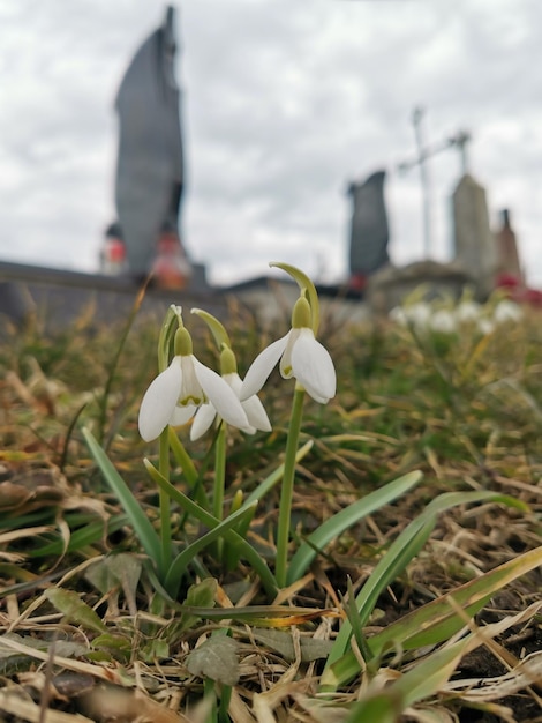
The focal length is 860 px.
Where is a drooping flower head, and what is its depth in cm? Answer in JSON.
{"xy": [296, 350], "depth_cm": 24.3}
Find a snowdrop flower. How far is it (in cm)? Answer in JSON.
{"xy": [186, 393], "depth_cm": 25.0}
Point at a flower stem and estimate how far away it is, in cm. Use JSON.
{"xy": [288, 489], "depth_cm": 27.0}
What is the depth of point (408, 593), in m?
0.295
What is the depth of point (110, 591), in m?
0.278
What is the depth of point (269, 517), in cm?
34.4
